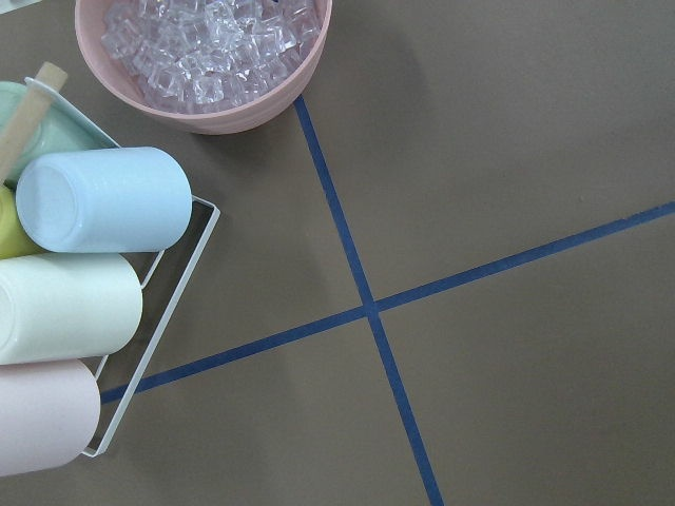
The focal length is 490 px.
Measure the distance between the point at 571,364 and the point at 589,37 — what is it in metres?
0.302

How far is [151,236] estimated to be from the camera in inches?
12.67

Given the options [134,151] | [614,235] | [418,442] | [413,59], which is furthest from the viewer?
[413,59]

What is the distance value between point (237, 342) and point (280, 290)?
5.5 centimetres

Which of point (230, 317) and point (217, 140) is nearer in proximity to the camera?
point (230, 317)

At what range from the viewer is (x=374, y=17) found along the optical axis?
0.468m

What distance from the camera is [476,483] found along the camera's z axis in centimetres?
38.3

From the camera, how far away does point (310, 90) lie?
1.493 ft

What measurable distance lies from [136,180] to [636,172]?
0.408 meters

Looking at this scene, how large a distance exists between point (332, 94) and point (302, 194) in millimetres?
100

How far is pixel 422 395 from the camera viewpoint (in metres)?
0.398

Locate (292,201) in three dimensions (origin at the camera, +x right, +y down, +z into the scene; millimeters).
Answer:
(-40, -48, 434)

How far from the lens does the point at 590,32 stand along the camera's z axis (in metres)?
0.459

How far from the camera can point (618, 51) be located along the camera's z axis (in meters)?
0.454

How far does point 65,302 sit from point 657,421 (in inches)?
17.27

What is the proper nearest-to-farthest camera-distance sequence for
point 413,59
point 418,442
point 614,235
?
point 418,442
point 614,235
point 413,59

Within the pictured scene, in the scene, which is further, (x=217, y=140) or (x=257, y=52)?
(x=217, y=140)

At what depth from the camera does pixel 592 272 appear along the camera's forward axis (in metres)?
0.414

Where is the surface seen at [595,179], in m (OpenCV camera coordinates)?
(0.226, -0.067, 0.430)

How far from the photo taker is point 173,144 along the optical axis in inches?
17.65

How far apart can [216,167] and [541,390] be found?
13.23 inches

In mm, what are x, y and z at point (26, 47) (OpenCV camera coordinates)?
(-302, -202, 474)

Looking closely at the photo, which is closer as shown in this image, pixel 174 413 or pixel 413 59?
pixel 174 413
